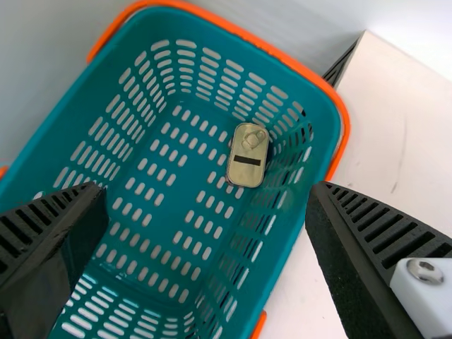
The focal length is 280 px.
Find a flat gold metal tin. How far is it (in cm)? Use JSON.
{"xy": [248, 156], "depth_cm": 43.3}
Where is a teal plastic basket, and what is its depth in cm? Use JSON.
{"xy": [322, 123], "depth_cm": 32.3}
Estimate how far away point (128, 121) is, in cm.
37.5
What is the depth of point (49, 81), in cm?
36.1
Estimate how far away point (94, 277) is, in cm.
39.0
